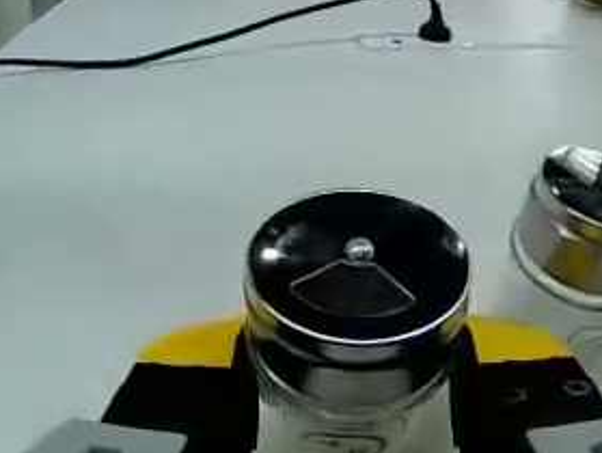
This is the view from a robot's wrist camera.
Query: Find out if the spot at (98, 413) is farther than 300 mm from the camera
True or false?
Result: false
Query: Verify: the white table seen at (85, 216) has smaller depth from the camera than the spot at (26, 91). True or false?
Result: true
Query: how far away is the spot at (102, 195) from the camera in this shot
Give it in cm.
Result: around 24.0 cm
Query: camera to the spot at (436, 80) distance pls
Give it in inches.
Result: around 14.4 in
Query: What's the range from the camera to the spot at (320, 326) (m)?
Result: around 0.079 m
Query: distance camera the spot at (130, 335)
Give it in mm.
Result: around 171 mm
